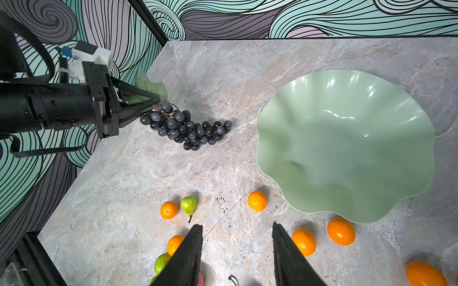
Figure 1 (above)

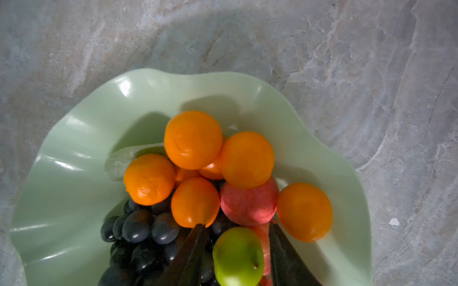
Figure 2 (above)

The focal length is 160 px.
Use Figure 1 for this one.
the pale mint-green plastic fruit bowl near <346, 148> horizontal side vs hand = right
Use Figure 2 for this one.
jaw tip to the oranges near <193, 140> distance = 0.06 meters
